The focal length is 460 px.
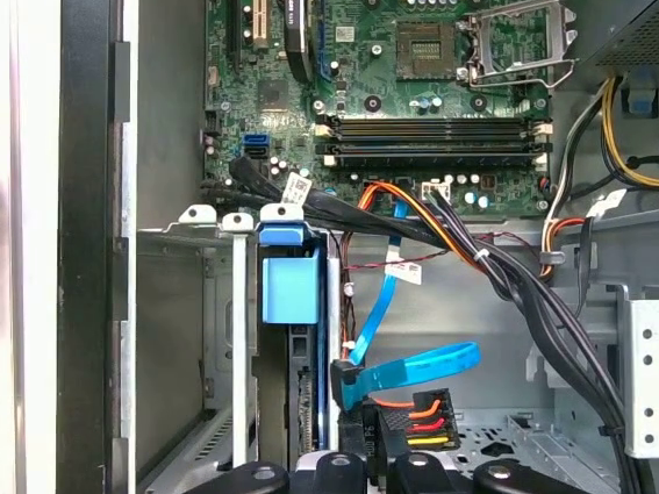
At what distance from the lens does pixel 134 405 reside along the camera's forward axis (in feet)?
0.574

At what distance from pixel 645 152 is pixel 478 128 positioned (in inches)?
5.04

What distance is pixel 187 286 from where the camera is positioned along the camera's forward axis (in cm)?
30.6

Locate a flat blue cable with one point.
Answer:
(420, 370)

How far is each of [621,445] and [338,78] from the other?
27.5cm

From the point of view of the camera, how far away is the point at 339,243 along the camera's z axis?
27.2cm

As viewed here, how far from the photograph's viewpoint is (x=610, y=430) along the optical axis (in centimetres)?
20.1

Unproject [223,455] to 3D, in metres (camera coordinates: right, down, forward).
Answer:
(-0.054, 0.107, 0.236)

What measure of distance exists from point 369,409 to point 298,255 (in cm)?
6.6

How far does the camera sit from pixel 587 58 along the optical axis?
28.4 cm

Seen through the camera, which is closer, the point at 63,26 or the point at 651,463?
the point at 63,26

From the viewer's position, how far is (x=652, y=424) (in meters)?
0.171

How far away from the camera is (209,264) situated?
342 mm

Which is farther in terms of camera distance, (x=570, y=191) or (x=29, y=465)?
(x=29, y=465)

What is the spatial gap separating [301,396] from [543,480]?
10.4 centimetres

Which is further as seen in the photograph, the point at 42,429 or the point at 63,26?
the point at 42,429

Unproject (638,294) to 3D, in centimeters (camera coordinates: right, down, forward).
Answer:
(15.1, 2.3, 21.9)

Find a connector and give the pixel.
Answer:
(413, 415)

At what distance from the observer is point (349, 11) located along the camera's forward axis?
0.332 meters

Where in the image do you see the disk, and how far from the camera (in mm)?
(288, 288), 184 mm
